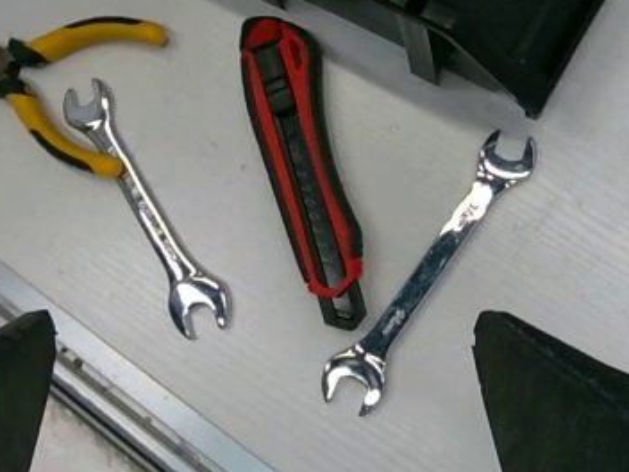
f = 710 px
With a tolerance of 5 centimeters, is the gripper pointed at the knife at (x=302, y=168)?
no
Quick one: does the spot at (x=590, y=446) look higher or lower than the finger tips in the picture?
lower
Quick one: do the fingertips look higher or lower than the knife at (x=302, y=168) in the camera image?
lower
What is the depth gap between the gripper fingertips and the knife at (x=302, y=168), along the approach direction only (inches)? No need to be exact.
6 inches
